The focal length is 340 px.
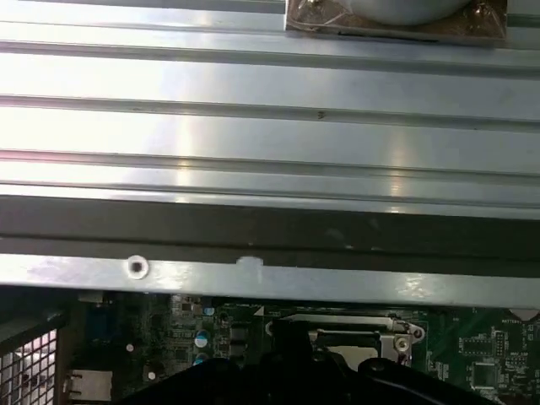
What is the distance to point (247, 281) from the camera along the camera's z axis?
68mm

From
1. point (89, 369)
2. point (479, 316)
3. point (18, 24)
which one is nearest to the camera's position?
point (89, 369)

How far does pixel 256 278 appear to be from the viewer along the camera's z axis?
0.223 feet

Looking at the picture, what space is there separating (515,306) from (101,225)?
8.7 cm

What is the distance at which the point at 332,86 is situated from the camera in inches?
9.62

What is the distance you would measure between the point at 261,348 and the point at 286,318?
2.5cm

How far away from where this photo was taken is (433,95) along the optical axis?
0.804ft

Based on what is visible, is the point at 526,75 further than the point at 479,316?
Yes

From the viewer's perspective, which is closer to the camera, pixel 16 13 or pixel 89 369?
pixel 89 369

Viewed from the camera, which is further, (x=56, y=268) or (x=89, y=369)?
(x=89, y=369)

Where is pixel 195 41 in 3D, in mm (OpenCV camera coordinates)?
(-53, -121, 244)

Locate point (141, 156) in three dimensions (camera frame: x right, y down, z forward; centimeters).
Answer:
(-9.2, -3.6, 24.2)

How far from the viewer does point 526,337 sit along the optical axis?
217 mm

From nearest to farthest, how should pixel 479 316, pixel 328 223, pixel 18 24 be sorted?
pixel 328 223
pixel 479 316
pixel 18 24

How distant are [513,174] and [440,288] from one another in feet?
0.762

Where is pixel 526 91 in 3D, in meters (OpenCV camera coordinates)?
(0.191, -0.085, 0.245)

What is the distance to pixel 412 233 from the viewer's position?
0.223 feet

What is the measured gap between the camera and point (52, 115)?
241 millimetres

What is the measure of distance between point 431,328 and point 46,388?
22.6 centimetres

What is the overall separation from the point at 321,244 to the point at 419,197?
0.202 m

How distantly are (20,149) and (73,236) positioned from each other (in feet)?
0.748

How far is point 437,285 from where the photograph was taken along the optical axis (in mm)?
68

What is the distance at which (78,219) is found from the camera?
0.067 meters
